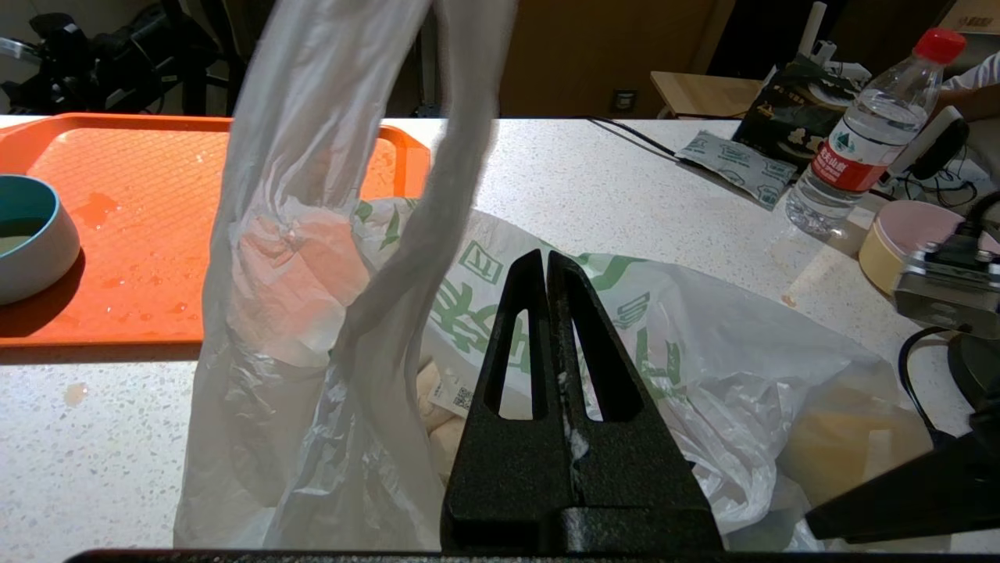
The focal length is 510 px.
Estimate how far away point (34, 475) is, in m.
0.320
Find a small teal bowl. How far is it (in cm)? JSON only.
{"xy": [40, 237], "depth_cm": 37.6}
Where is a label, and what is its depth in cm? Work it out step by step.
Position in the image: (852, 161)
Opposite edges: (825, 140), (881, 173)
Size in the image = √((881 − 825)² + (173 − 140)²) = 65 px
Real size ≈ 6.3 cm
Distance = focal length × real size / size in the image = 510 × 6.3 / 65 = 49.4 cm
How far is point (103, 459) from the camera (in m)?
0.331
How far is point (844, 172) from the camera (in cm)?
52.1
